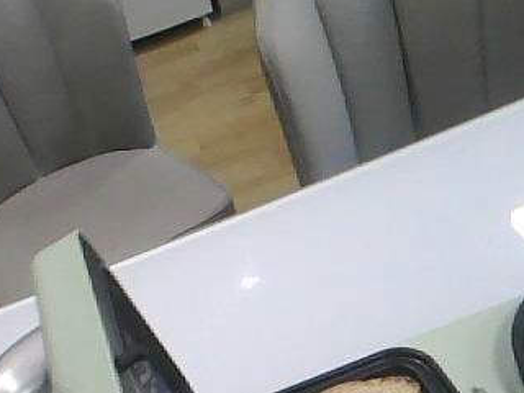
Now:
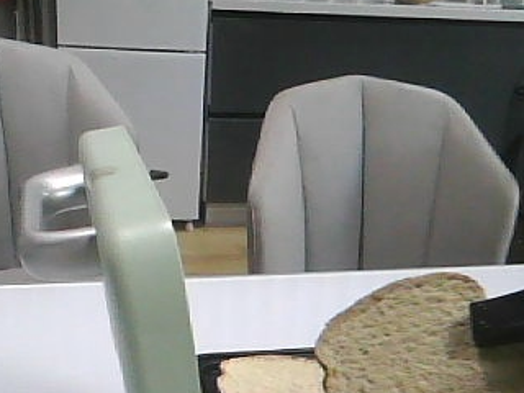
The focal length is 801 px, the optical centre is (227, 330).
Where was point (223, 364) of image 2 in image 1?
out of view
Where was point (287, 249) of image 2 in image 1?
[319, 90]
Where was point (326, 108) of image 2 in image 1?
out of view
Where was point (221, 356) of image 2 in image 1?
out of view
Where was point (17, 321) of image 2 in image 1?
hidden
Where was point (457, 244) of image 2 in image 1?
[516, 16]
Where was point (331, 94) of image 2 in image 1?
out of view
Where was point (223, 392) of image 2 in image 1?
out of view
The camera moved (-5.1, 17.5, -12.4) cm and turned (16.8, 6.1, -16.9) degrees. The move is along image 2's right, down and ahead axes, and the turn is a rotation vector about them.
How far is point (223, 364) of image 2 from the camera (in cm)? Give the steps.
Match in image 1: out of view, so can't triangulate
Depth ≈ 59.7 cm
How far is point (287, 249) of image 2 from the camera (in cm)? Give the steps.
Match in image 1: (319, 90)
Lens distortion: small
Without the rotation = (319, 90) rotated by (-16.8, -6.1, 16.9) degrees = (261, 352)
Shift in y = 352 - 249 = 103 px
Pixels from centre = 352 - 330 = 22 px
Depth = (focal length · move down - pixels from centre · move ahead) / shift = (801 · 17.5 - 22 · (-12.4)) / 103 = (14017.5 - (-272.8)) / 103 = 14290.3 / 103 = 138.7 cm
